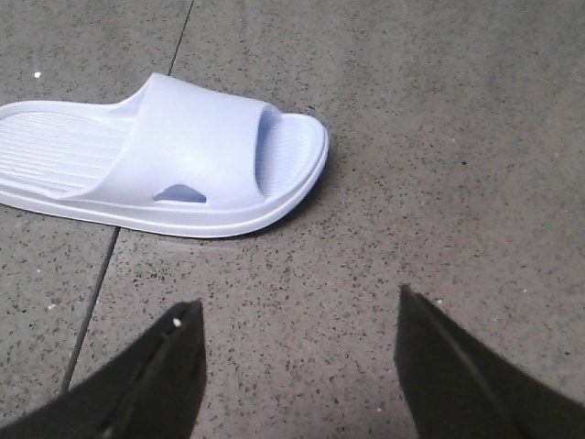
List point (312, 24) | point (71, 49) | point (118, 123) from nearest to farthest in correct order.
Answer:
1. point (118, 123)
2. point (71, 49)
3. point (312, 24)

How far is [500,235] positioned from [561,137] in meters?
0.120

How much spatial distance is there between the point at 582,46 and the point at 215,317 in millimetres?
426

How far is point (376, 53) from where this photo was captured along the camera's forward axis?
1.365ft

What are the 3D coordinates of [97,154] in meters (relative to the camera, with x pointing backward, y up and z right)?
(-0.298, 0.043, -0.129)

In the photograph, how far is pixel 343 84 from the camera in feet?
1.270

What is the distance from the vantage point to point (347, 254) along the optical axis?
11.24 inches

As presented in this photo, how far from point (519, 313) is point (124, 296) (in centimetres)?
22.9

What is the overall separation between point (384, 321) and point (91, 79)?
0.310 m

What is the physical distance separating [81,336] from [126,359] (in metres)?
0.188

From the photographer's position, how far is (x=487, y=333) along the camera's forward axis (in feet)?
0.842

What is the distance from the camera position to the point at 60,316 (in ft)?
0.839

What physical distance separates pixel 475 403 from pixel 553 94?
15.43 inches

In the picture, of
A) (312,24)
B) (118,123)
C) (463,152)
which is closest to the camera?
(118,123)

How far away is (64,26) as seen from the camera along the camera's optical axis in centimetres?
42.9

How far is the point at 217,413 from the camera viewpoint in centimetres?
22.8

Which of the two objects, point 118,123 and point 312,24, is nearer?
point 118,123

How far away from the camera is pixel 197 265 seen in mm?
278

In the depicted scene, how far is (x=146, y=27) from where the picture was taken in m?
0.431

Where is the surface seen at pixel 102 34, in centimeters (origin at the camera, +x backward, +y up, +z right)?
(-42.2, 17.4, -17.8)

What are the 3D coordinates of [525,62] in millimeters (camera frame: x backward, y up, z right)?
(-412, 143, 212)

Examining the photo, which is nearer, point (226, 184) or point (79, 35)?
point (226, 184)

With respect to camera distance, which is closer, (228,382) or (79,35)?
(228,382)
